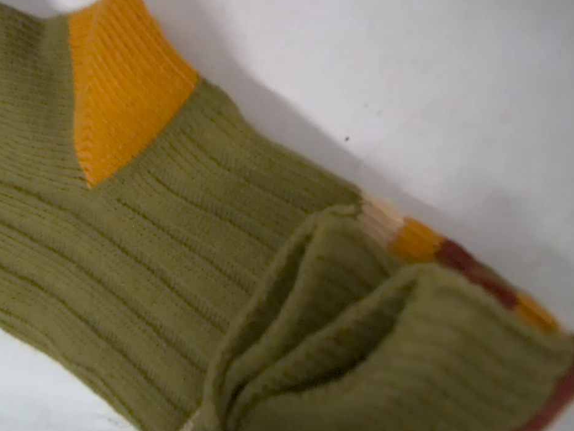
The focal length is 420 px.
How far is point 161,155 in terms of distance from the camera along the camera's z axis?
0.103 m

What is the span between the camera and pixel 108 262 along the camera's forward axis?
0.350 ft

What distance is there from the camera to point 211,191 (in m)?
0.103

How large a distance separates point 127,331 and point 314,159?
6.6 cm

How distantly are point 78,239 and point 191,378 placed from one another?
0.154 feet

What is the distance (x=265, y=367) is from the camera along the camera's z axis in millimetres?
99

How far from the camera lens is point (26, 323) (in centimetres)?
11.3

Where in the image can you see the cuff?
(389, 384)

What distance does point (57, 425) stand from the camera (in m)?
0.122

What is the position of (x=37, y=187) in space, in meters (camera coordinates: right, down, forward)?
(-0.071, -0.008, 0.107)

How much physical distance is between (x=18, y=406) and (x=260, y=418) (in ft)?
0.285

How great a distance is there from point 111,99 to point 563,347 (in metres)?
0.117

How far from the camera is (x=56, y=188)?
106mm

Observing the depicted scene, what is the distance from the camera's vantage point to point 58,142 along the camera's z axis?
0.104m

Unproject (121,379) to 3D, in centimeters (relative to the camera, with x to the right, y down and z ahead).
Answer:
(-4.7, 4.3, 10.9)
